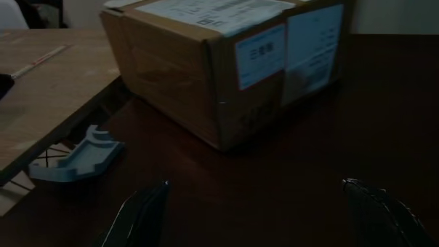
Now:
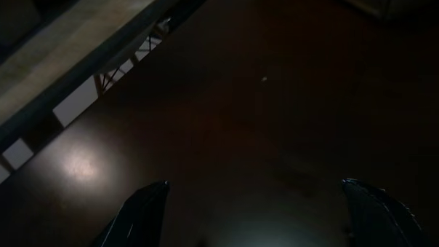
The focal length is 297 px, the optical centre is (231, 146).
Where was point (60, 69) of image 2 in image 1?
out of view
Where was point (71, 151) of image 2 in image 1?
out of view
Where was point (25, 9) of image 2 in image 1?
out of view
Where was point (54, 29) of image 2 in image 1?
out of view
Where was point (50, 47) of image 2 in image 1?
out of view
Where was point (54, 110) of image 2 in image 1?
out of view
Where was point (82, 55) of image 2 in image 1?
out of view
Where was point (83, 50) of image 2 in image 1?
out of view
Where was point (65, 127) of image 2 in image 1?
out of view
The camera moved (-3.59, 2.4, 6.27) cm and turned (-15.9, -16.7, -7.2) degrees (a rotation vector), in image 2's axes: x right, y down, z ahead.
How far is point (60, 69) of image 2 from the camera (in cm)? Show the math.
Match in image 1: out of view, so can't triangulate
Depth by eye ~ 25.1 cm
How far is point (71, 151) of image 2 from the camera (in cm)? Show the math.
Match in image 1: out of view, so can't triangulate
Depth by eye ~ 19.7 cm
